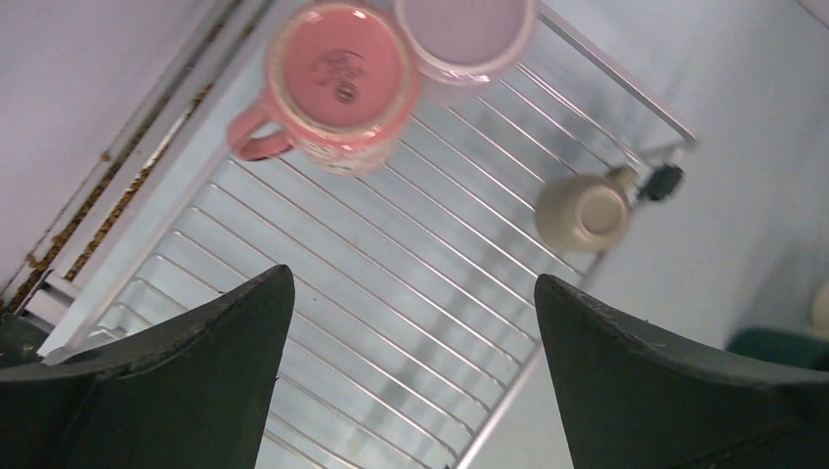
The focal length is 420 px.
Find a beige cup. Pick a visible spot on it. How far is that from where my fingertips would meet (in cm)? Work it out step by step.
Where the fingertips would meet: at (412, 286), depth ≈ 14.9 cm
Beige cup: at (583, 205), depth ≈ 31.3 cm
Ahead = object depth - fingertip depth = 31.3 - 14.9 = 16.4 cm
Right of the fingertips ≈ 12.6 cm
Down from the fingertips ≈ -4.0 cm
Distance = √(ahead² + right² + down²) = √(16.4² + 12.6² + (-4.0)²) = 21.1 cm
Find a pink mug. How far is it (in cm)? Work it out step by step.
Position in the image: (340, 93)
Edges: (264, 61), (402, 129)
Span in the image = √((402 - 264)² + (129 - 61)²) = 154 px
Real span ≈ 8.1 cm
Depth = focal length × real span / span in the image = 420 × 8.1 / 154 = 22.1 cm
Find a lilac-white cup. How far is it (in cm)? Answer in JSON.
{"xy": [470, 34], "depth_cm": 26.9}
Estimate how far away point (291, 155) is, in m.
0.383
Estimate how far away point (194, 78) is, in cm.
40.6
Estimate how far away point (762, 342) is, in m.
0.406
